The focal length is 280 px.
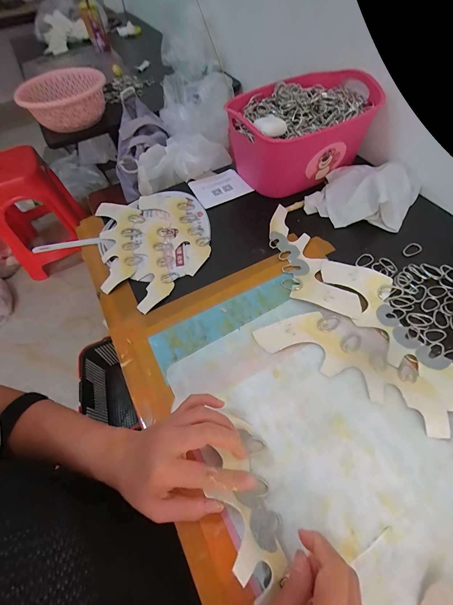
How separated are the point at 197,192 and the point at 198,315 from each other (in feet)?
0.95

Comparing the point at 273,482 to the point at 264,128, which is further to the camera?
the point at 264,128

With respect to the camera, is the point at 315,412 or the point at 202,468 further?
the point at 315,412

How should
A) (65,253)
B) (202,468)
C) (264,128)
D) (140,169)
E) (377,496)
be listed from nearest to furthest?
(202,468) → (377,496) → (264,128) → (140,169) → (65,253)

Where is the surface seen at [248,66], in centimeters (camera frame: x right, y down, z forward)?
(8.4, -89.7, 105.9)

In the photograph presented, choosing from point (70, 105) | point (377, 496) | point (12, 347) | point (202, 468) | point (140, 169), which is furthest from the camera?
point (12, 347)

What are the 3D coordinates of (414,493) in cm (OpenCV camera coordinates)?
(18.6, 18.8, 27.5)

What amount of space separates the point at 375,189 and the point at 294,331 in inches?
11.04

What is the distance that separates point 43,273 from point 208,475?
1656 millimetres

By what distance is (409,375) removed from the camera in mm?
337

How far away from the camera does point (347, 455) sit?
0.30 meters

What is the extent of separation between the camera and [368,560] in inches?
9.92

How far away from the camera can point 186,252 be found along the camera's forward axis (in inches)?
18.96

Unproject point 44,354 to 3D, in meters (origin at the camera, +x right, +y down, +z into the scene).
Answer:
(-0.803, 0.230, 1.229)

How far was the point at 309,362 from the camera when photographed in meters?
0.36

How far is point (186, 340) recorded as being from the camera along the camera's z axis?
0.39m

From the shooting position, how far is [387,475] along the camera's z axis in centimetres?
28.5

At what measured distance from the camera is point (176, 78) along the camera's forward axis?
2.518 feet

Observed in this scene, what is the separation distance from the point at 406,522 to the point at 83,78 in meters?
1.17

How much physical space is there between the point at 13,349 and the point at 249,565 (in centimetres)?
143.3

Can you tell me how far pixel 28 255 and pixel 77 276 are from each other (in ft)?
0.88

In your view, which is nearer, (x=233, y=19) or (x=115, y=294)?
(x=115, y=294)

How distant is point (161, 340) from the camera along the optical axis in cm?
39.4
